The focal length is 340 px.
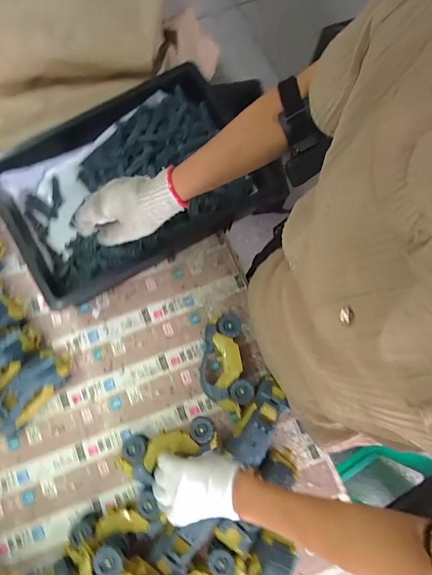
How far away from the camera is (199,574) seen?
1.480 ft

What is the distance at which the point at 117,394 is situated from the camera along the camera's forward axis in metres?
0.578

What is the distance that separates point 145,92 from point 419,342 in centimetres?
65.6

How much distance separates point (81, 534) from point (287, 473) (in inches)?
12.84

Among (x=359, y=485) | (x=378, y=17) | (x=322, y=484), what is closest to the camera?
(x=378, y=17)

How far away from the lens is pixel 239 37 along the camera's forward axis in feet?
5.519

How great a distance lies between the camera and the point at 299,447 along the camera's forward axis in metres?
0.568

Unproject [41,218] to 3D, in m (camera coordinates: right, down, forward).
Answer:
(-0.344, -0.129, 0.656)

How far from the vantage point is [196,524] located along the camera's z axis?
438 mm

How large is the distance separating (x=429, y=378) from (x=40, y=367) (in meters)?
0.502

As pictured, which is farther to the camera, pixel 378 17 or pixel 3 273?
pixel 3 273

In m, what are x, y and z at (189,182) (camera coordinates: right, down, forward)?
(-0.038, -0.132, 0.464)

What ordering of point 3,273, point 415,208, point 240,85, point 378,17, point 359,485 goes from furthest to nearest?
point 240,85, point 359,485, point 3,273, point 378,17, point 415,208

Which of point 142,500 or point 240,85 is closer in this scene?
point 142,500

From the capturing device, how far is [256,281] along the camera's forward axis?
563mm

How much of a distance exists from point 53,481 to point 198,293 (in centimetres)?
41.9

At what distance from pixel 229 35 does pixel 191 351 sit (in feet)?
5.267

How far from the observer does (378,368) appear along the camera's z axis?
0.213 meters

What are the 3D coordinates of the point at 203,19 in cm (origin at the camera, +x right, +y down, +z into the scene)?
(-6.7, -109.2, 156.0)

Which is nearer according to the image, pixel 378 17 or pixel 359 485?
pixel 378 17

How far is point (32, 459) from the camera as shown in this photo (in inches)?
20.82

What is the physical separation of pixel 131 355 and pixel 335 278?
44.0cm

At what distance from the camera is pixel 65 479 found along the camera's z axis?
1.720 feet
